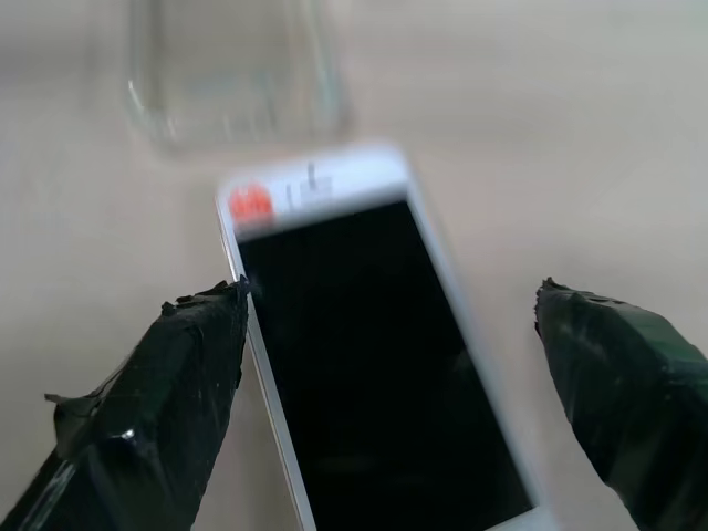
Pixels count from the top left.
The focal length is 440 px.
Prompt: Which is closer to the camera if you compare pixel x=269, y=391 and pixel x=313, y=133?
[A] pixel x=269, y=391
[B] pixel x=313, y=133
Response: A

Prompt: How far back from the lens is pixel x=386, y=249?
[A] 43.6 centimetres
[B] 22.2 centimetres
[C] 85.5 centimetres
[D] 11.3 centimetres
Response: D

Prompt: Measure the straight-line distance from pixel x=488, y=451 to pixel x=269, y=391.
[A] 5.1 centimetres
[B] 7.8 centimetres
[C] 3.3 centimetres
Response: A

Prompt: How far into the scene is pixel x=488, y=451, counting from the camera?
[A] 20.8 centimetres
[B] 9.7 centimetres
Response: B

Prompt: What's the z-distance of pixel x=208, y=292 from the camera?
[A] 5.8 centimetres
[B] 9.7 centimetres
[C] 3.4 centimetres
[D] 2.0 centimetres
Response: B

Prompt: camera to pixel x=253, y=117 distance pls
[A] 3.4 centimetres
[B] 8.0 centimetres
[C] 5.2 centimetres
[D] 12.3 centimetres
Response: D

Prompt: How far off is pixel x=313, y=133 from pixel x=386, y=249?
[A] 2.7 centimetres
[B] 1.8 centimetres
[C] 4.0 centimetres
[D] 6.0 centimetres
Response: C

